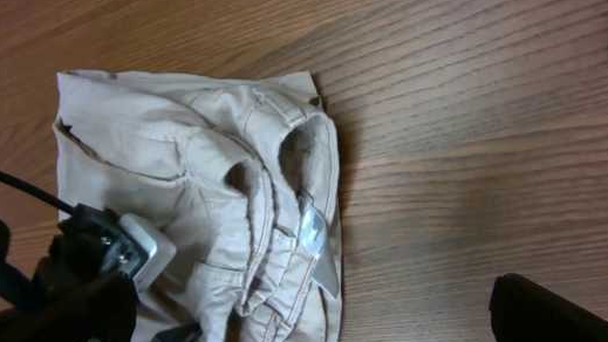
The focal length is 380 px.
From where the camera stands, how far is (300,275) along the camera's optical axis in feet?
1.05

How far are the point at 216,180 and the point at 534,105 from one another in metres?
0.24

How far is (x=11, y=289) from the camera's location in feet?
0.69

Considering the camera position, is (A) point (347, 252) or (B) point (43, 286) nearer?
(B) point (43, 286)

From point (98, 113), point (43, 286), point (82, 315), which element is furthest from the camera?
point (98, 113)

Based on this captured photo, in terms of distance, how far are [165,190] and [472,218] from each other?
246 millimetres

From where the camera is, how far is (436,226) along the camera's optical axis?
30.2cm

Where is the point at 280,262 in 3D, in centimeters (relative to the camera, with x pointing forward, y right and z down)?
(31.9, -1.9, 7.6)

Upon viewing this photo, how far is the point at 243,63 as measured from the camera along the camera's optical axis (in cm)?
34.5

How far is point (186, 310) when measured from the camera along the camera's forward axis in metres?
0.34

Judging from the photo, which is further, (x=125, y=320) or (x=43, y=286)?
(x=43, y=286)

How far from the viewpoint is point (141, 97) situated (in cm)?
31.6

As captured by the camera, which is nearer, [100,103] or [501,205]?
[501,205]

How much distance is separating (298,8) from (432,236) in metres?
0.22

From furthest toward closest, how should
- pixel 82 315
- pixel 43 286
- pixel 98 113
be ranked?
pixel 98 113 > pixel 43 286 > pixel 82 315

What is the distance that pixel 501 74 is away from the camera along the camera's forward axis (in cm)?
27.4

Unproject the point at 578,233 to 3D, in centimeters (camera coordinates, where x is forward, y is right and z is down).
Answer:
(26.8, 19.7, 4.5)

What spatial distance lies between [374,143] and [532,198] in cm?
12.4

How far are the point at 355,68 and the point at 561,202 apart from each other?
0.603 feet

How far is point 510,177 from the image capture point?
0.28 meters

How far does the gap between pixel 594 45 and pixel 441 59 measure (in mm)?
101

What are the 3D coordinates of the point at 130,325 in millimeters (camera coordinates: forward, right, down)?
(95, -42, 37)

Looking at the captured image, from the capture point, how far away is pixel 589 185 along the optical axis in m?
0.26
